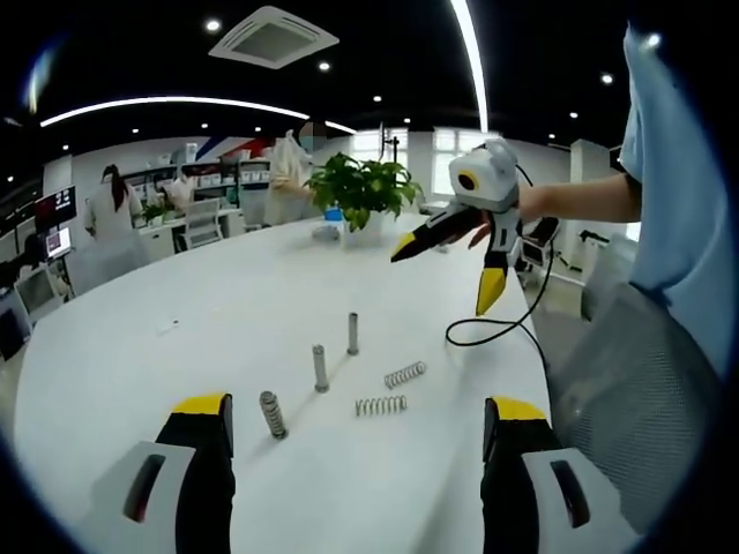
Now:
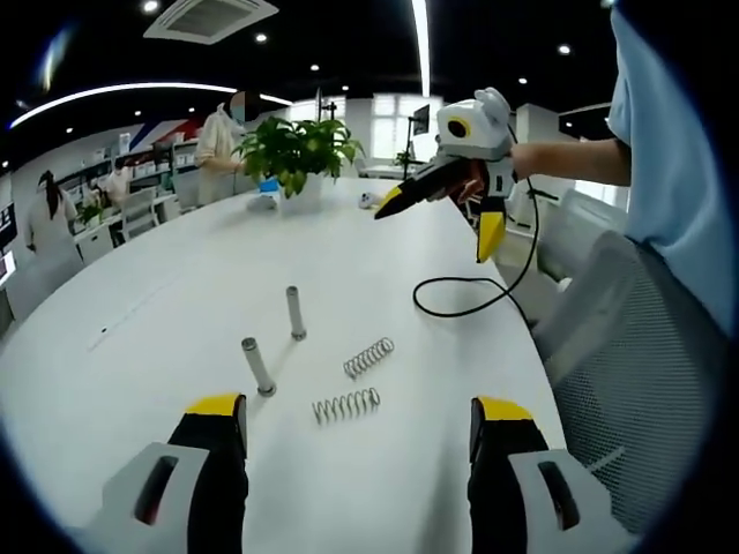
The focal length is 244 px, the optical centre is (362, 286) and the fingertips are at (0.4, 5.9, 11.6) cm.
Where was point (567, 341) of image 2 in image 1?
[575, 382]
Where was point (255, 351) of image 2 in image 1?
[321, 356]
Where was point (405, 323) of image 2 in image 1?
[438, 353]
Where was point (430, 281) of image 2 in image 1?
[464, 321]
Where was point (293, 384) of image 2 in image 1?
[343, 386]
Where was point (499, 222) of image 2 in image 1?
[500, 277]
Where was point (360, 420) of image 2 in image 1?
[390, 419]
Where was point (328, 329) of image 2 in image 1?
[376, 350]
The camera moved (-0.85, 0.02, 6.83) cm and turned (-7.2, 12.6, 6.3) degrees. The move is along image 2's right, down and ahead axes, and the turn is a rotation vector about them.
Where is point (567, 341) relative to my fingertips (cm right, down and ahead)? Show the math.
Same point in image 1: (575, 382)
Lens distortion: too large to triangulate
Depth ≈ 20.0 cm
Right of the camera ≈ 23.3 cm
Down from the camera ≈ 6.2 cm
From the fingertips = (right, down, depth) - fingertips = (23.3, 6.2, 20.0) - (0.4, 5.9, 11.6) = (22.9, 0.3, 8.4) cm
Is that point where the fingertips would close? no
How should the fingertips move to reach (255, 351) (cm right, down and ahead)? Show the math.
Same point in image 1: (321, 356)
Lens distortion: too large to triangulate
Depth ≈ 15.8 cm
Right of the camera ≈ -7.6 cm
Down from the camera ≈ 4.6 cm
From the fingertips = (right, down, depth) - fingertips = (-7.6, 4.6, 15.8) - (0.4, 5.9, 11.6) = (-8.0, -1.3, 4.2) cm
Is that point where the fingertips would close? no
